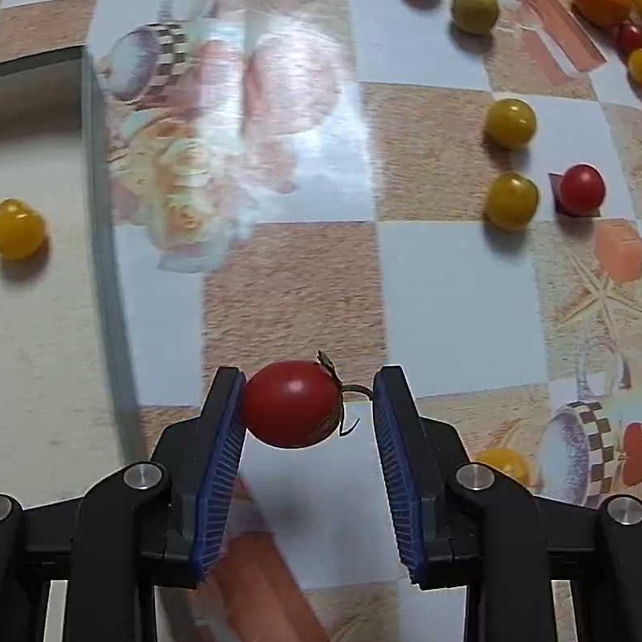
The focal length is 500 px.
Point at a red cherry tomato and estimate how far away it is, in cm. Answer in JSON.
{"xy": [289, 399], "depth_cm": 10.5}
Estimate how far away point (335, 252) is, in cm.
18.3
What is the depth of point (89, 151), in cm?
15.5
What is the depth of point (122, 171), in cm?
18.8
